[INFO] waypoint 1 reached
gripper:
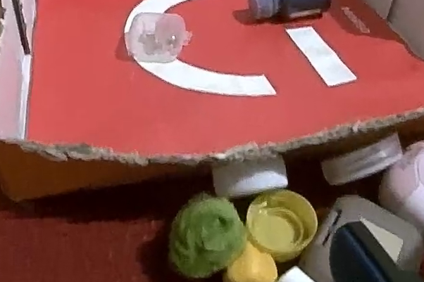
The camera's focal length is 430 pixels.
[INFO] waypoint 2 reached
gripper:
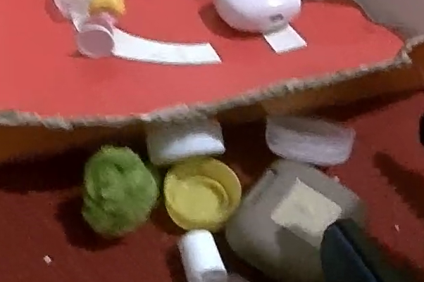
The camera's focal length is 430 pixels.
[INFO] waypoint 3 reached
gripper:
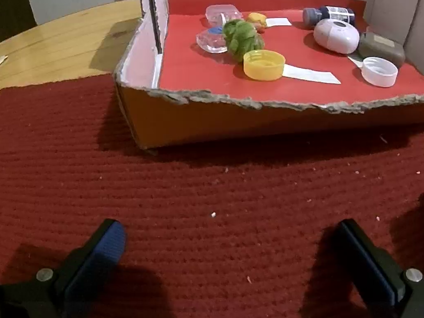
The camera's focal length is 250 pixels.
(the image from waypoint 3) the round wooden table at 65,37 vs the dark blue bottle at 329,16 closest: the dark blue bottle
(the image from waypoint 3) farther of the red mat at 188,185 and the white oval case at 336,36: the white oval case
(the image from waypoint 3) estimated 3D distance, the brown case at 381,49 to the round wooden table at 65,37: 15.1 in
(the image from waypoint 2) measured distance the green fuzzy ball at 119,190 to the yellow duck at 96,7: 5.2 in
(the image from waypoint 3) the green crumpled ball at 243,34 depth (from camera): 7.0 in
